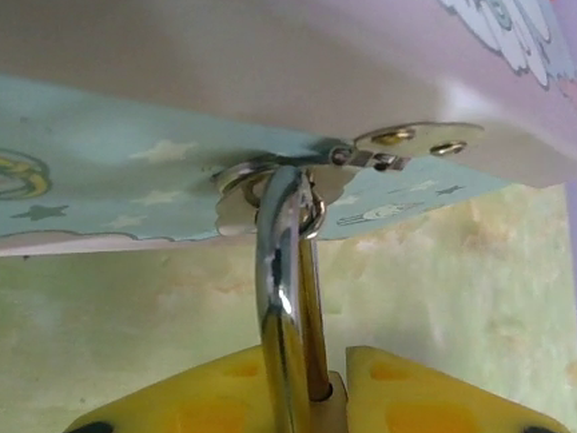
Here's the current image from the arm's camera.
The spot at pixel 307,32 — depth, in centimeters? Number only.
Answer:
4.0
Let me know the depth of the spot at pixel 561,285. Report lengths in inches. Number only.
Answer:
18.5
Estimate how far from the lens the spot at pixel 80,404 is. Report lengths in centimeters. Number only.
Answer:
11.8
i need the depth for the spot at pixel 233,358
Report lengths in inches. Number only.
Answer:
3.4
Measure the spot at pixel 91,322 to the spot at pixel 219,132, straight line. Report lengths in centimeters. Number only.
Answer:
8.2
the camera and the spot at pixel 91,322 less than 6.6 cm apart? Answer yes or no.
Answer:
No
